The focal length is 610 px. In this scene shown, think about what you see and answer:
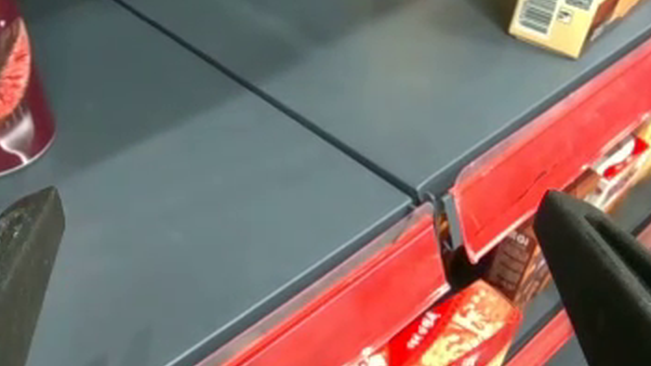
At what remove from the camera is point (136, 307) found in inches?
8.89

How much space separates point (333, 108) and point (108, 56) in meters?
0.136

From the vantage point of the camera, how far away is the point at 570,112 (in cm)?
34.1

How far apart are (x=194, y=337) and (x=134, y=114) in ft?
0.468

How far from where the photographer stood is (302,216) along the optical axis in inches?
10.43

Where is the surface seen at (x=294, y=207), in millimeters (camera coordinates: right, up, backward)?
(-14, -11, -270)

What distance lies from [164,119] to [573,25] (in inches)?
8.83

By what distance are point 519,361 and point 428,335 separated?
15.7 cm

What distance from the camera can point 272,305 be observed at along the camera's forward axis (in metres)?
0.233

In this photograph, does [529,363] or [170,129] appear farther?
[529,363]

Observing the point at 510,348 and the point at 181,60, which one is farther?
the point at 510,348

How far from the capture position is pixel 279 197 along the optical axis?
0.897 ft

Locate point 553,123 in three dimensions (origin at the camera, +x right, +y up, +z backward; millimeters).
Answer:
(114, 29, -333)

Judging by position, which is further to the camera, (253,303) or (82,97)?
(82,97)

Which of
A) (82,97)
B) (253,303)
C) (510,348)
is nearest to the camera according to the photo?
(253,303)

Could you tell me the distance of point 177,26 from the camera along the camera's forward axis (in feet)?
1.235

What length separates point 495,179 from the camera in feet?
1.011

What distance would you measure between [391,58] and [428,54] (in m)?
0.021

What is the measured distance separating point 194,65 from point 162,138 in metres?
0.065

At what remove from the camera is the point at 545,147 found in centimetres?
33.3

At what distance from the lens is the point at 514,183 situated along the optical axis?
320mm

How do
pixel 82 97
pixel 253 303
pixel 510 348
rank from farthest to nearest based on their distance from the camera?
pixel 510 348 → pixel 82 97 → pixel 253 303

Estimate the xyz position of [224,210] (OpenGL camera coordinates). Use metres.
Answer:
(-0.045, -0.012, -0.266)
